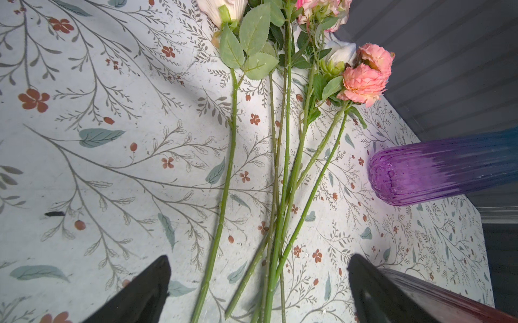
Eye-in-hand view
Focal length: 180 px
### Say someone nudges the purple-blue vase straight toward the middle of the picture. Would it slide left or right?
left

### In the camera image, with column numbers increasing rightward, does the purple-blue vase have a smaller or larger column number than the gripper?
larger

